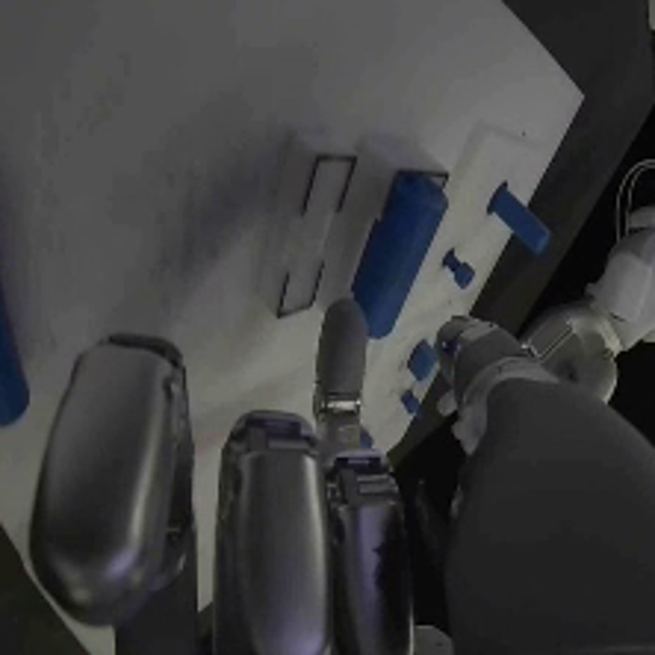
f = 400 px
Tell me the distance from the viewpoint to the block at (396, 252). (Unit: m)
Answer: 0.157 meters
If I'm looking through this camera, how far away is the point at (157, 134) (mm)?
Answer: 95 millimeters
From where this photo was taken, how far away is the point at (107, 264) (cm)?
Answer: 10.5 centimeters
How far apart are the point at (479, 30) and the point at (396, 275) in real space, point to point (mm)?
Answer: 96 millimeters
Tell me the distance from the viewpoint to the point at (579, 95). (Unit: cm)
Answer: 26.6 centimeters
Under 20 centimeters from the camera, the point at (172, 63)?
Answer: yep
